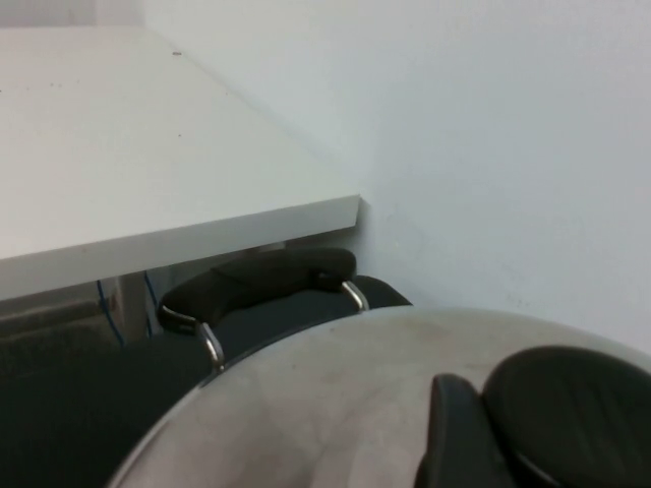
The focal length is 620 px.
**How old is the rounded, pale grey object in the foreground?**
Can't tell from the photo

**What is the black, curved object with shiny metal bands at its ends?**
It is a handle.

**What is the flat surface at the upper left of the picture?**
A white shelf or tabletop

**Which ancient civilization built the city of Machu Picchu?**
The Inca civilization built Machu Picchu.

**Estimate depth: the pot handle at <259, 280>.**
roughly 23.2cm

